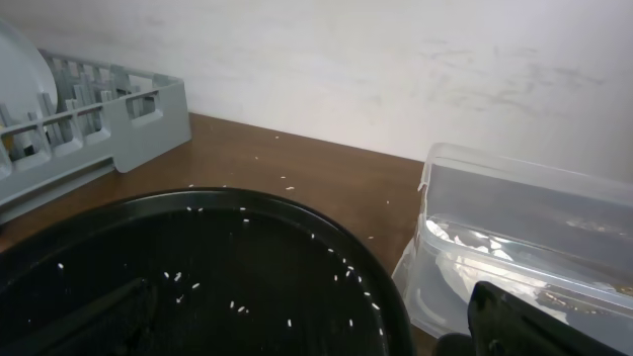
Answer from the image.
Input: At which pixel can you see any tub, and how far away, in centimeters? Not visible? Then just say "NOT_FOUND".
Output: (527, 248), 39.7cm
